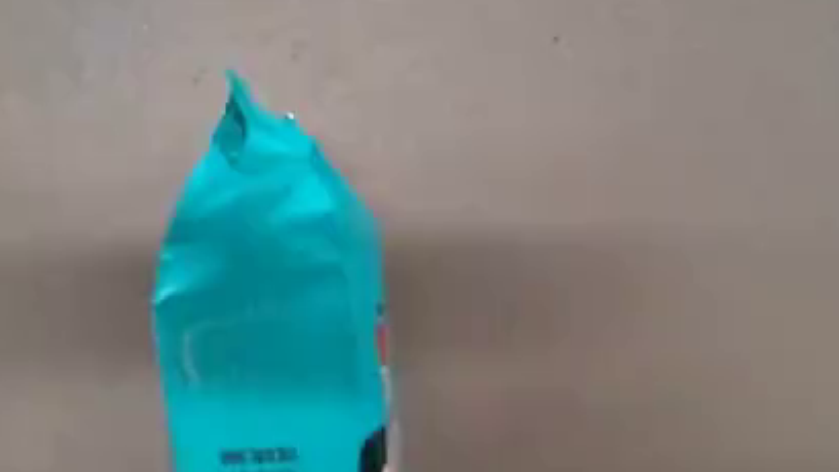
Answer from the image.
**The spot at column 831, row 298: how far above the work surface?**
0.000 metres.

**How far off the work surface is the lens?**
0.193 metres.

